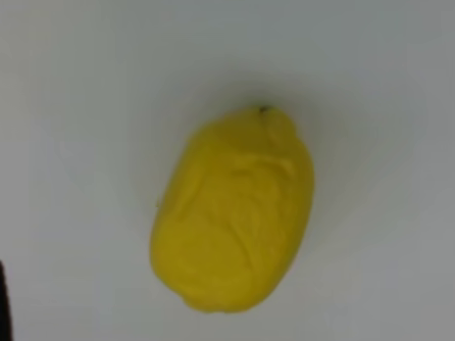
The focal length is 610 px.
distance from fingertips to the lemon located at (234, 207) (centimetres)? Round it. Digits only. 11
